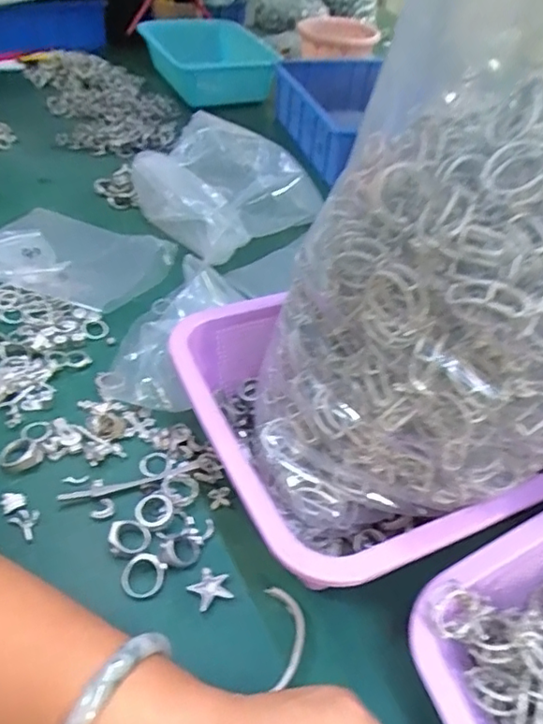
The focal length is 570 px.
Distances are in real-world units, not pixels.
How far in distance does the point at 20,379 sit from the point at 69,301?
9.9 cm

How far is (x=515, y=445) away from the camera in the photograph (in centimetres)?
28.0

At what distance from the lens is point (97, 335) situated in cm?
50.7

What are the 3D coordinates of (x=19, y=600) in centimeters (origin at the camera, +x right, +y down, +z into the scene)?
(-11.9, 11.2, 26.6)

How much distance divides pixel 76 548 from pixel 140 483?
5.9 centimetres

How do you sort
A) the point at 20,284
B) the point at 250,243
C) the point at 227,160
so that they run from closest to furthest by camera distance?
the point at 20,284 → the point at 250,243 → the point at 227,160

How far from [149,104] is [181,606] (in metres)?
0.821

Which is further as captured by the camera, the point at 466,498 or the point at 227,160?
the point at 227,160

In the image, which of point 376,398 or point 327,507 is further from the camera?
point 327,507

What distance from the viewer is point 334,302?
27.7 centimetres

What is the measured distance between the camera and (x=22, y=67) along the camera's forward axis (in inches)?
36.52

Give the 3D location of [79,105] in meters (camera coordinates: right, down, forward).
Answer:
(-0.302, -0.404, 0.890)

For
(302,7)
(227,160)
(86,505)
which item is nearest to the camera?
(86,505)

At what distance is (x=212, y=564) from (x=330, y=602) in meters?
0.076

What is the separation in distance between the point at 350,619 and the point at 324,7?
149.1 cm

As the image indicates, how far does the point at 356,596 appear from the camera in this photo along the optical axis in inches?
13.44

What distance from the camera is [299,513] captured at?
32.6 cm

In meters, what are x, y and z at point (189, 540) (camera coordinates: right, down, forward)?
(-0.052, 0.114, 0.363)

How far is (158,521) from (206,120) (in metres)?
0.475

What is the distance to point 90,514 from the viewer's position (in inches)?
14.64

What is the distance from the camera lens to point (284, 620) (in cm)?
33.7

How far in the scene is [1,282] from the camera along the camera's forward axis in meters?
0.524
